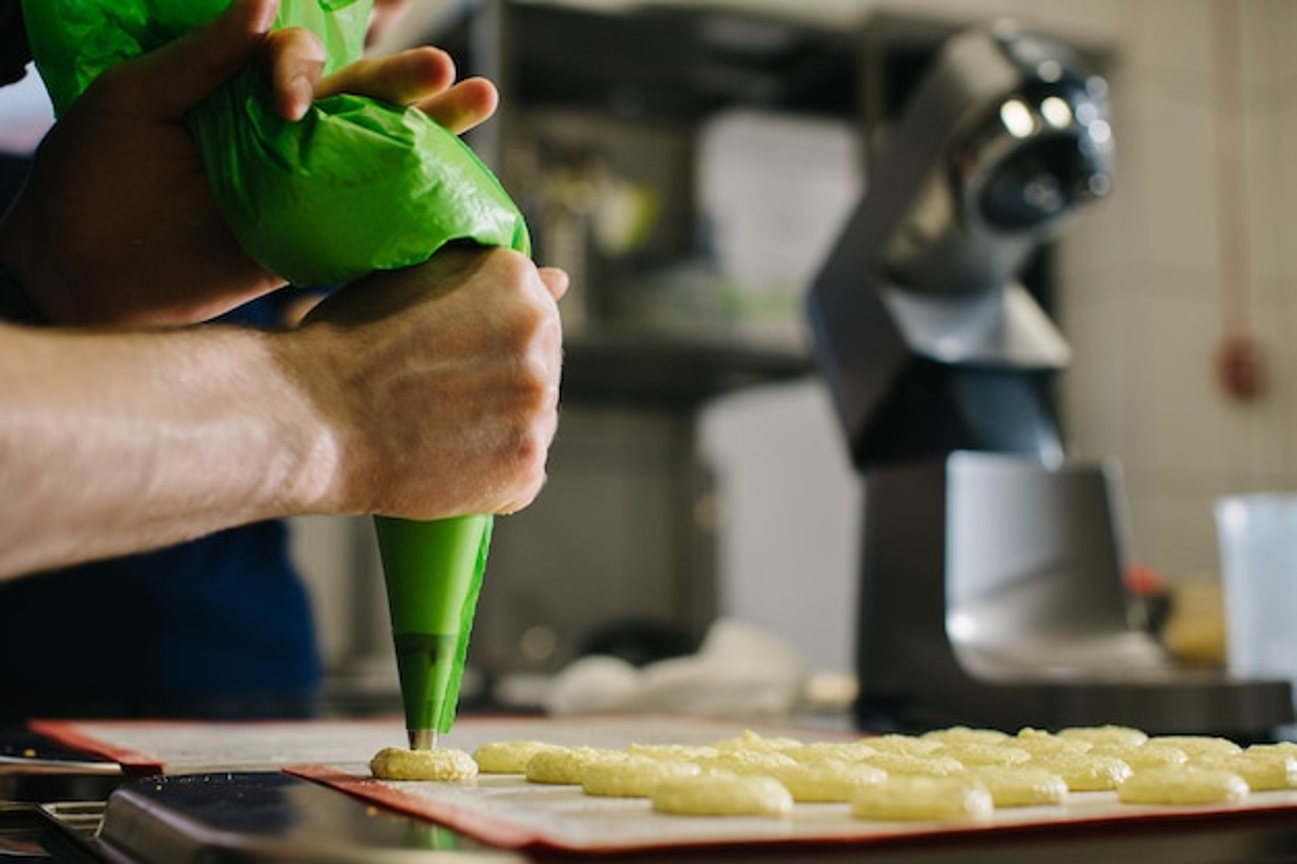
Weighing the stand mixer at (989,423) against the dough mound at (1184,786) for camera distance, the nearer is the dough mound.
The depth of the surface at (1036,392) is 5 feet.
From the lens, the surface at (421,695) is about 3 feet away.
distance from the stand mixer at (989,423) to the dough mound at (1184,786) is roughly 2 feet
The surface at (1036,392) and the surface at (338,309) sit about 2 feet from each other.
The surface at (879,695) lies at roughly 5 feet from the camera.
